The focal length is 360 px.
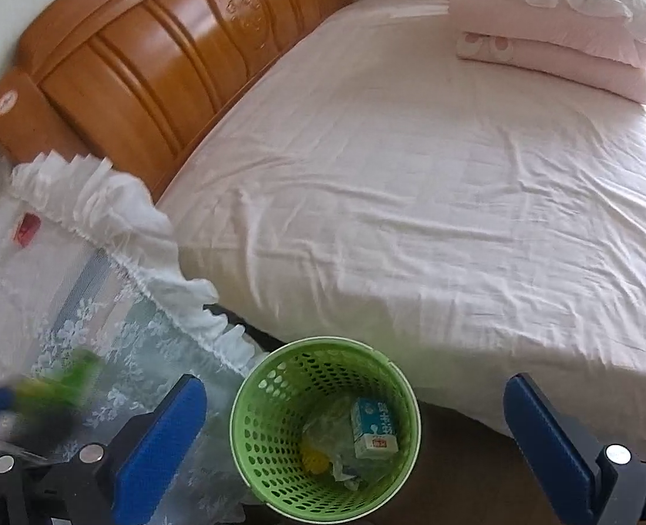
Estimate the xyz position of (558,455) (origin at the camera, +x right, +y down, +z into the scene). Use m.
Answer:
(0.058, 0.048, 0.067)

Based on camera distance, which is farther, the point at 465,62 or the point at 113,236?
the point at 465,62

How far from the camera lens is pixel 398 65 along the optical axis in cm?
93.5

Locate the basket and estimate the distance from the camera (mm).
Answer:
(261, 448), 518 mm

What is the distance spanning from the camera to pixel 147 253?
1.215 feet

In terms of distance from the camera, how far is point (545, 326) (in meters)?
0.46

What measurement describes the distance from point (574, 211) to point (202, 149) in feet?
2.89

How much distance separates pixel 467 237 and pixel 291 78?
2.444 ft

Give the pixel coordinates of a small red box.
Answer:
(26, 231)

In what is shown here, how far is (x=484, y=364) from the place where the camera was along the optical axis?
0.47m

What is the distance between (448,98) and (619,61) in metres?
0.55

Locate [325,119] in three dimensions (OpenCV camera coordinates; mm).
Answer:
(1, -352, 845)

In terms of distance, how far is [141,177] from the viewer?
77.7cm

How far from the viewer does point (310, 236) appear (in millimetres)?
653

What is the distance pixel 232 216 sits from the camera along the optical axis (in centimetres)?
72.6

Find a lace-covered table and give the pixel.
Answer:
(61, 313)

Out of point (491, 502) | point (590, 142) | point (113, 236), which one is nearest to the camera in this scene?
point (113, 236)

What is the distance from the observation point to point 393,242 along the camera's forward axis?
608 millimetres

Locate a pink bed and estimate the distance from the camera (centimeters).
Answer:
(473, 184), 64.6 centimeters

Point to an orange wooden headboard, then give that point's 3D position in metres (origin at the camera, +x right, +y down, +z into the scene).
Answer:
(167, 43), at (-0.404, -0.554, 0.734)

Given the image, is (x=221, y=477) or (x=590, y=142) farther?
(x=590, y=142)

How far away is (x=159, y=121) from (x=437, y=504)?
120.3 centimetres
